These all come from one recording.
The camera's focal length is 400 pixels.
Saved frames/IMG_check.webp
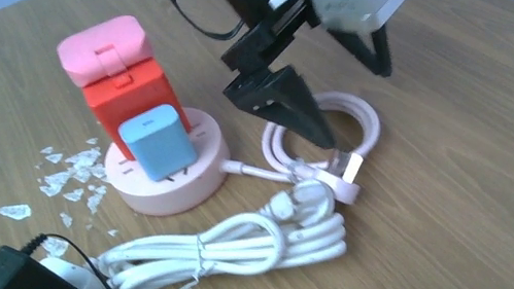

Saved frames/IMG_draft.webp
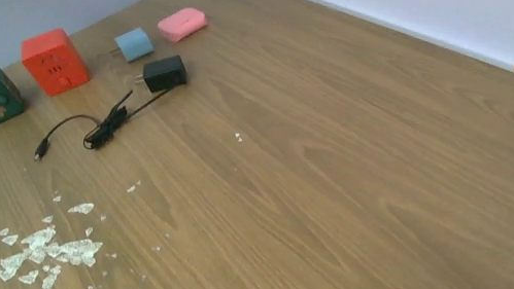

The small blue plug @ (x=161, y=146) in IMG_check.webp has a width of 4.2 centimeters.
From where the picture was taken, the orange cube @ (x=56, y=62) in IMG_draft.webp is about 53.5 centimeters away.
